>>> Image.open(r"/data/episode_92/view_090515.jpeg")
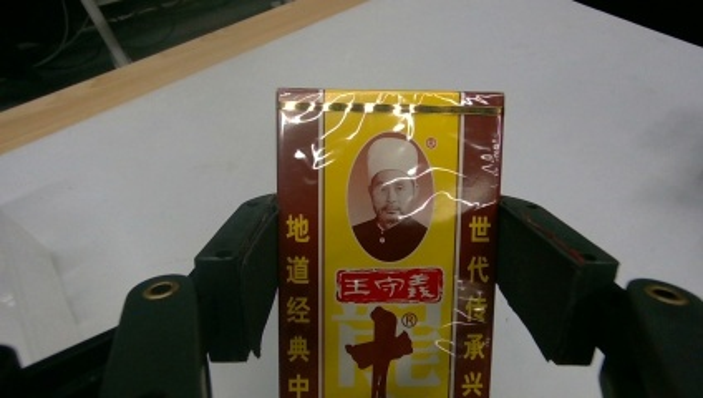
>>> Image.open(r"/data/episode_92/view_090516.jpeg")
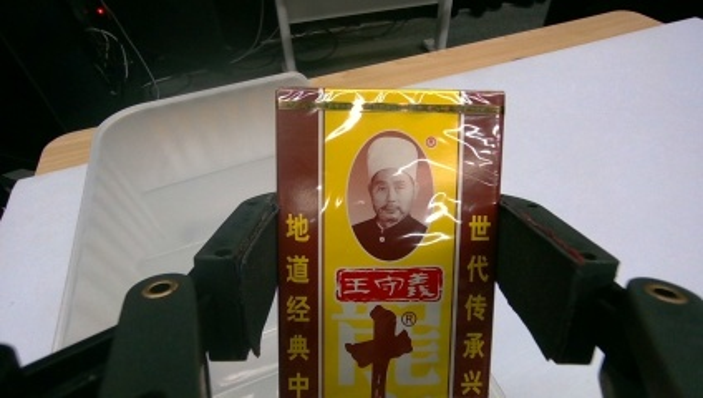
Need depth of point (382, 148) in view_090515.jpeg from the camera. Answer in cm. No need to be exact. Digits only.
9
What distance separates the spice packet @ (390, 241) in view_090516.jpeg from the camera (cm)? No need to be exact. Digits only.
10
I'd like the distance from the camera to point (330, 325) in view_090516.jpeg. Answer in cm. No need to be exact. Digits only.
10
